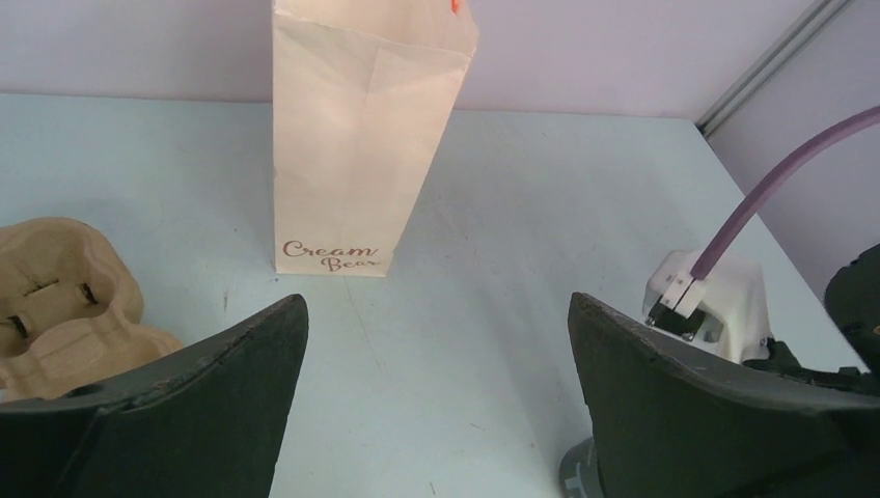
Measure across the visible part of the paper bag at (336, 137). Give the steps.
Physical size ≈ 11.5 cm
Edge pixels: (274, 137), (440, 137)
Size in pixels = 440 - 274 = 166 px
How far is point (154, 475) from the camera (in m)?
0.070
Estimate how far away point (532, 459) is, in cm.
41.3
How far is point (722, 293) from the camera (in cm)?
21.8
